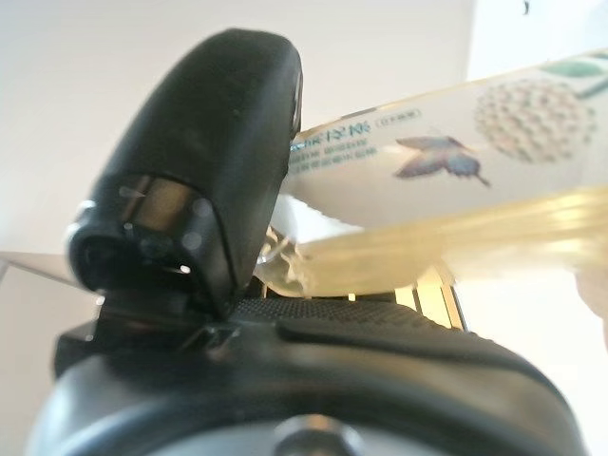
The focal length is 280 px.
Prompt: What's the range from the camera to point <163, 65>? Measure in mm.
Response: about 232mm

